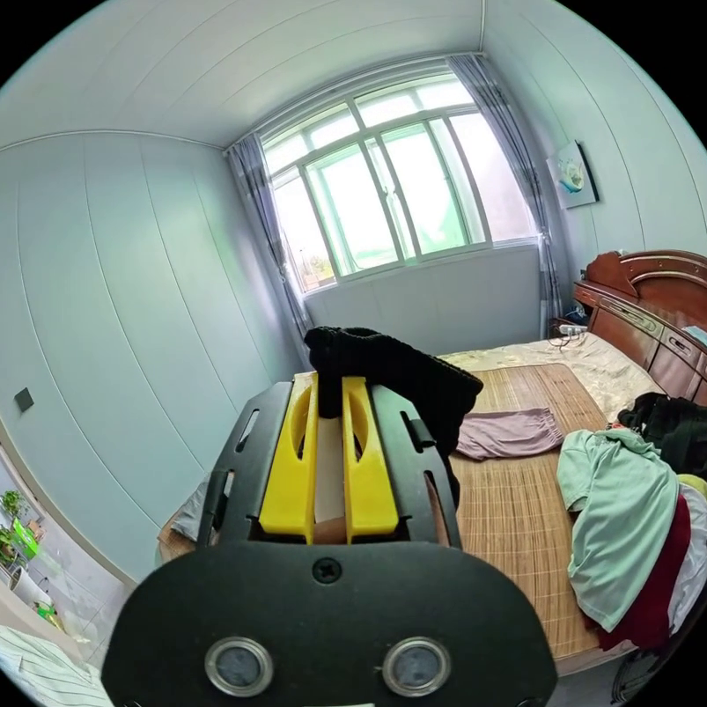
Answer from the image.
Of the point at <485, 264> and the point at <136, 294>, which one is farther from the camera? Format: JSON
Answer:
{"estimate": "point at <485, 264>"}
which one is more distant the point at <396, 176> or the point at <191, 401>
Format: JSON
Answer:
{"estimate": "point at <396, 176>"}
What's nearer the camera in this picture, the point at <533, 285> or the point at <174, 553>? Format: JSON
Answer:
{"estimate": "point at <174, 553>"}
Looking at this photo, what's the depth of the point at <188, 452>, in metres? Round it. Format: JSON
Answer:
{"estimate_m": 1.7}
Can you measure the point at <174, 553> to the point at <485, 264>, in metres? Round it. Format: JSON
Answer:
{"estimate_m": 3.3}
